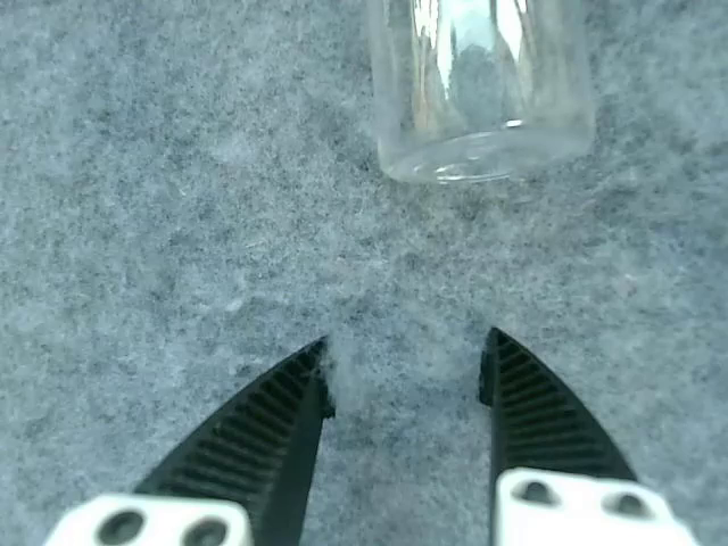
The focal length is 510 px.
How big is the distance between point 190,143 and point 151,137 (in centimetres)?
1.3

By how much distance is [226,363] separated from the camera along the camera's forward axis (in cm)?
14.4

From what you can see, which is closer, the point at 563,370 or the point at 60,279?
the point at 563,370

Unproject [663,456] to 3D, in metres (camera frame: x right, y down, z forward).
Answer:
(0.069, 0.043, 0.118)

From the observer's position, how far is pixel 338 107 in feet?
0.45

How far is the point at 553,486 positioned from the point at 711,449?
0.06 meters

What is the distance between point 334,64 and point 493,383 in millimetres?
90

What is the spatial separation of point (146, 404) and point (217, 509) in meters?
0.09

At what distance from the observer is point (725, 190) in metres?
0.12

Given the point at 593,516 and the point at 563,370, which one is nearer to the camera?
the point at 593,516

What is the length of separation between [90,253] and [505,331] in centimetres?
12.2

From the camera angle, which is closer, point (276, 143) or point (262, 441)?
point (262, 441)

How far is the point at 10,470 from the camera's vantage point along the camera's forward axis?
0.16m

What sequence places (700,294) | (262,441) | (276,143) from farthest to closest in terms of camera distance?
(276,143)
(700,294)
(262,441)

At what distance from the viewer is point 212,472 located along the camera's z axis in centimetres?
8.7

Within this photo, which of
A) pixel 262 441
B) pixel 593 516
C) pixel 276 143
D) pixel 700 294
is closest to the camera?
pixel 593 516

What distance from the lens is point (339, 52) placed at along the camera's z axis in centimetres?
13.6

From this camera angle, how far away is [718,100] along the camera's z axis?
0.12m

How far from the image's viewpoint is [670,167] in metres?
0.12

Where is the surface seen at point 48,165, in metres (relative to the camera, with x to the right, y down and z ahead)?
(-0.097, -0.033, 0.159)

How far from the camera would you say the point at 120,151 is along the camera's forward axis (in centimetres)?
15.2

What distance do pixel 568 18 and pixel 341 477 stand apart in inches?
4.97

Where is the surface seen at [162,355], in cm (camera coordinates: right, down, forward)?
(-5.8, 2.4, 14.9)
